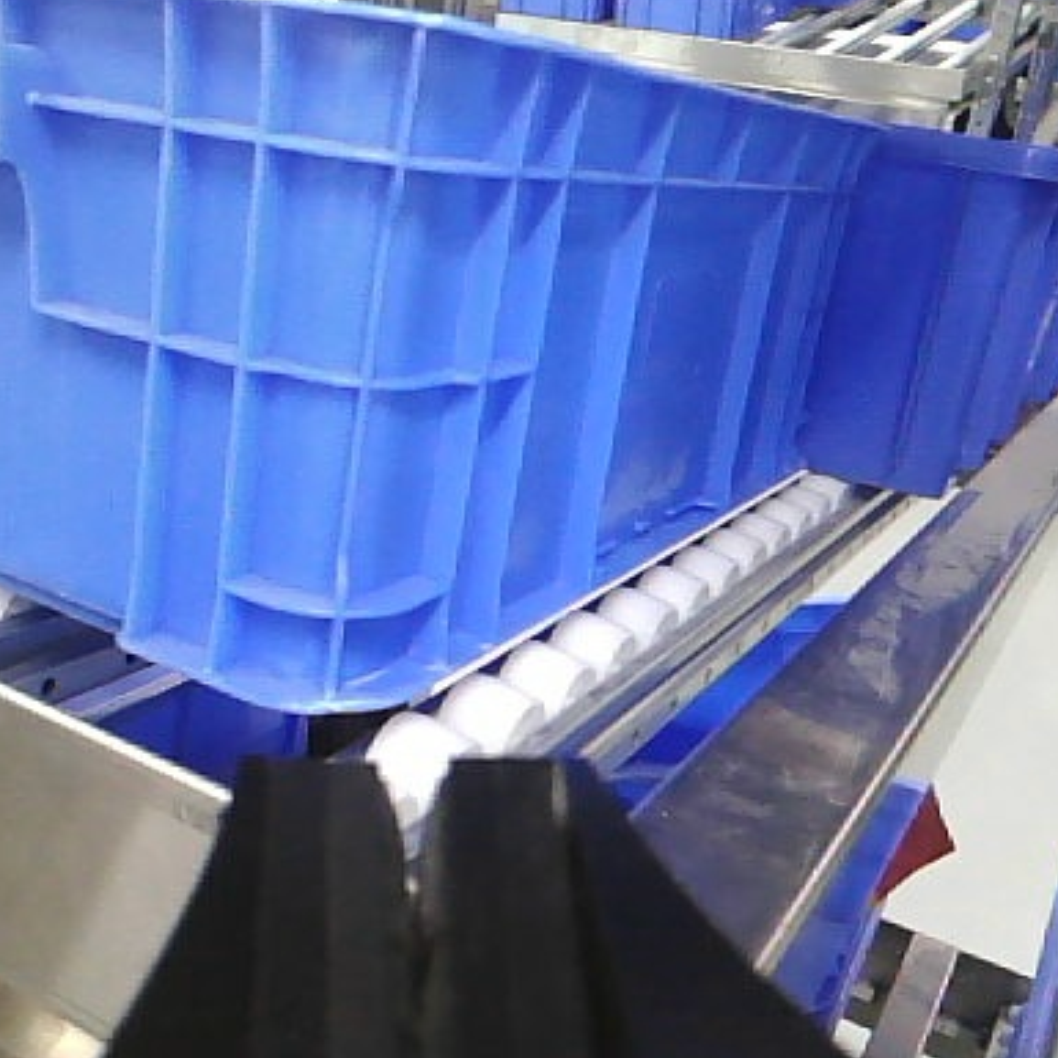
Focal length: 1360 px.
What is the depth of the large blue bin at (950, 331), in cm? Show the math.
Real size ≈ 16.9 cm
Edges: (908, 489), (1001, 141)
Size in pixels = √((1001 − 908)² + (489 − 141)²) = 360 px
Depth = focal length × real size ÷ size in pixels = 1360 × 16.9 ÷ 360 = 63.8 cm
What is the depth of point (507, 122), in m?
0.318
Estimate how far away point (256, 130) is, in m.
0.299
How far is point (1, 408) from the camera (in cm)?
36.7
